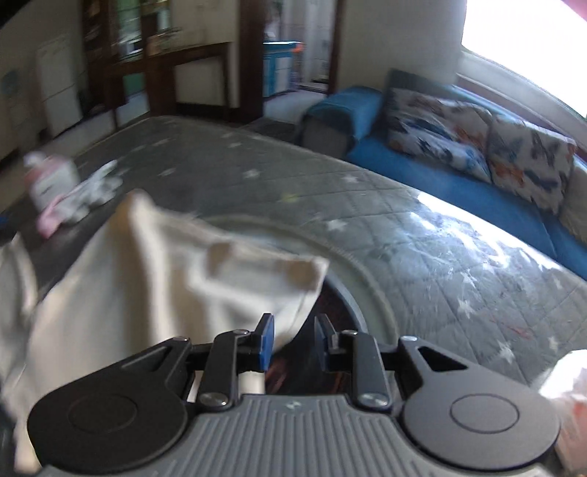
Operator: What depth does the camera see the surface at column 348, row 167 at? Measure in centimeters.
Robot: 36.7 centimetres.
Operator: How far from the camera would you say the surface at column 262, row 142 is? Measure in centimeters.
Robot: 40.6 centimetres.
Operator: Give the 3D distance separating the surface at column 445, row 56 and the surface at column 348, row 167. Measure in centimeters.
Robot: 130.2 centimetres.
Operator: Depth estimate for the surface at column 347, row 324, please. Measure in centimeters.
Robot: 20.9 centimetres.
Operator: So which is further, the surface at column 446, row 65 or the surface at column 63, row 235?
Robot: The surface at column 446, row 65.
